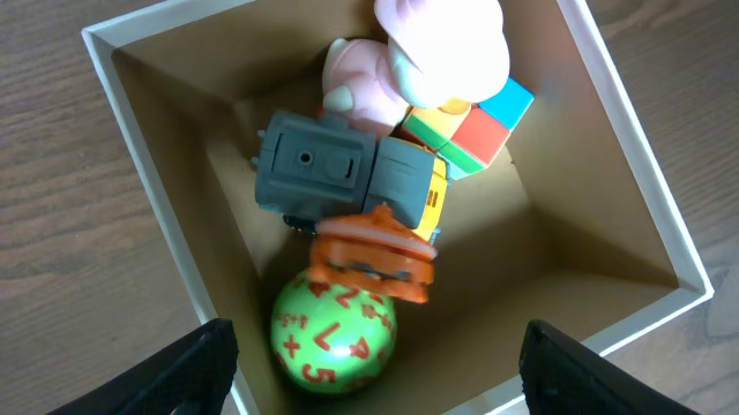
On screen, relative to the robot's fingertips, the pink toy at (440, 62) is higher.
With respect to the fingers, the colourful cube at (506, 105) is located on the right.
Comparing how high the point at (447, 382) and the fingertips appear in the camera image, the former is lower.
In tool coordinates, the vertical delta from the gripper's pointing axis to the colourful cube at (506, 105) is 1.4 inches up.
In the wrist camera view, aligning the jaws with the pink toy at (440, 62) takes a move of 1.1 inches to the right and 2.3 inches up.
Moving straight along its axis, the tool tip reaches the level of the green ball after 2.3 inches.
